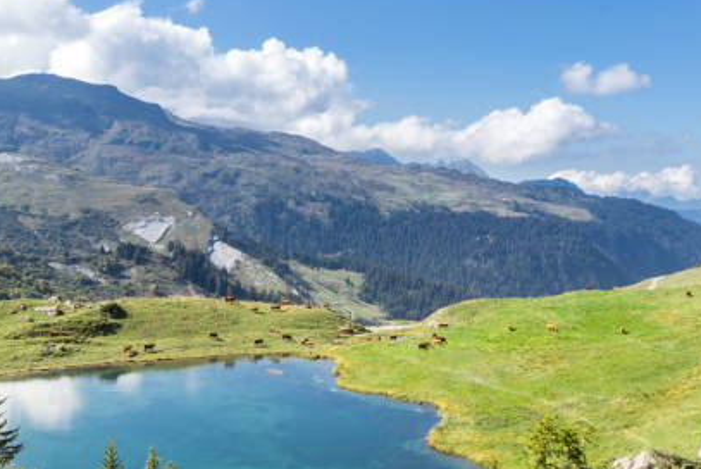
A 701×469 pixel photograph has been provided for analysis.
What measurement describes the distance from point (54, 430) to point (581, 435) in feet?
263

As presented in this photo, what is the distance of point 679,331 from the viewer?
2952 inches

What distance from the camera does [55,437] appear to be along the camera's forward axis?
75.4 meters

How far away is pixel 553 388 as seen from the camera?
2703 inches

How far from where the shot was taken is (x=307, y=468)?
63.6 meters

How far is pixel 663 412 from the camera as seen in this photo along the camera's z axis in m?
53.7

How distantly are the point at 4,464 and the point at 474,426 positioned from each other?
5475cm

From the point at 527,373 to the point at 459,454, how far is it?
69.4 feet

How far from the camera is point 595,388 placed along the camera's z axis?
65.1 meters

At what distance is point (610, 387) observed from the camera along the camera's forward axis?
64.4 meters

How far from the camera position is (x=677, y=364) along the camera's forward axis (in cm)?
6552

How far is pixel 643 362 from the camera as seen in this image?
222 ft

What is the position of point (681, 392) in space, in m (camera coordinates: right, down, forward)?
(40.95, 19.59, 58.07)

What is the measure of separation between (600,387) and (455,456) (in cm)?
2244

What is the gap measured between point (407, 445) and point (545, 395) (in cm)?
2064

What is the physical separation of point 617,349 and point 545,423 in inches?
2227

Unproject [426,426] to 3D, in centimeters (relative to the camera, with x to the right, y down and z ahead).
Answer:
(1129, 2841, 7104)

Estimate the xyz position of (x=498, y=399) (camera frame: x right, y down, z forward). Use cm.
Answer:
(2178, 2422, 7031)
